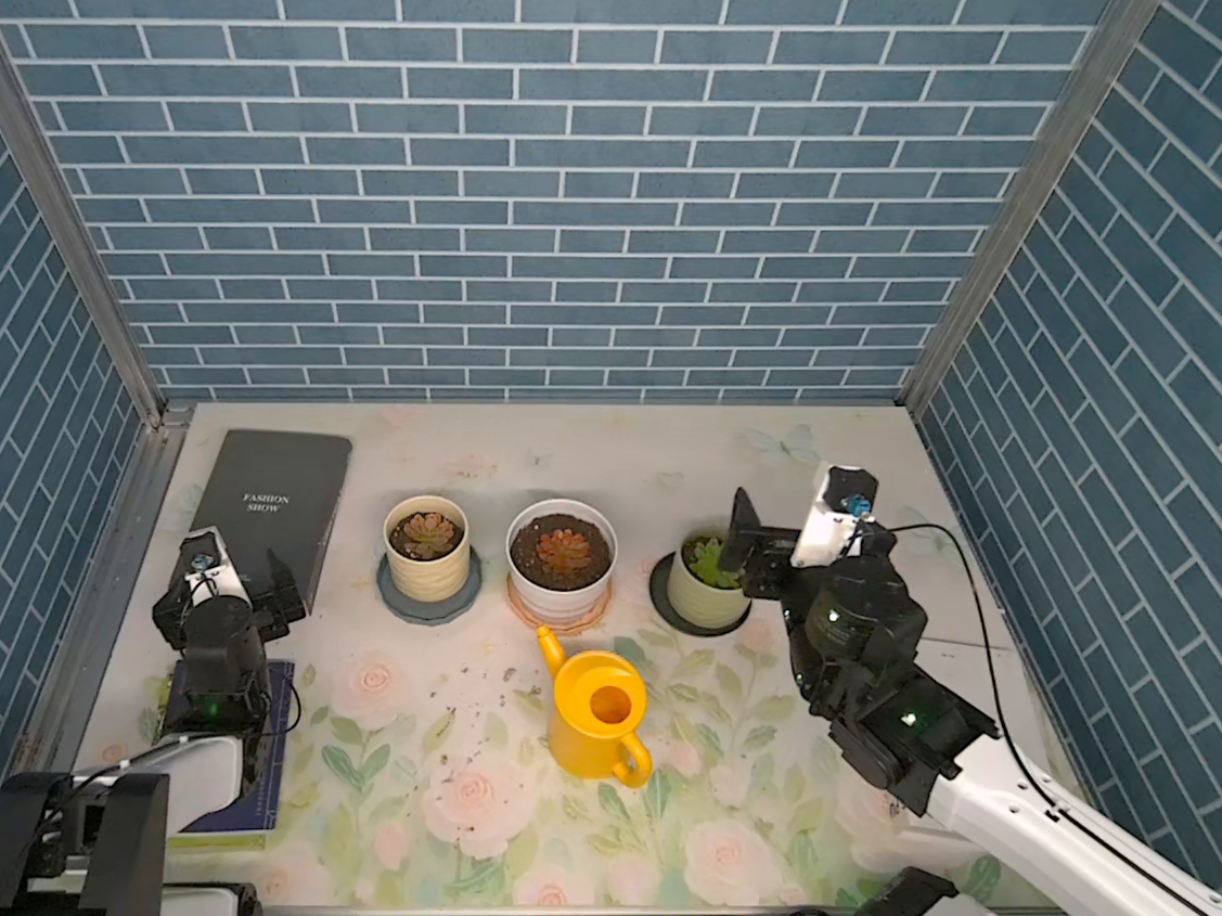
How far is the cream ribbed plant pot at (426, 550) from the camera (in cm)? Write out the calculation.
Endpoints: (387, 550), (466, 550)
Physical size ≈ 10.0 cm
Size in pixels = 466 - 387 = 79 px
Focal length ≈ 800 px
Distance from the camera = focal length · physical size / size in pixels = 800 · 10.0 / 79 = 101.3 cm
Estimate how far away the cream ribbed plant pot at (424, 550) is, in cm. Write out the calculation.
Endpoints: (424, 495), (424, 604)
Physical size ≈ 13.4 cm
Size in pixels = 604 - 495 = 109 px
Distance from the camera = focal length · physical size / size in pixels = 800 · 13.4 / 109 = 98.3 cm
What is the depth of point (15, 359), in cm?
93.2
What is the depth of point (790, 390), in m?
1.27
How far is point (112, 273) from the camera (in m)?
1.09
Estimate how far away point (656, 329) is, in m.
1.16
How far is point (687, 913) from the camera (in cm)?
81.4
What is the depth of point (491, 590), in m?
1.03
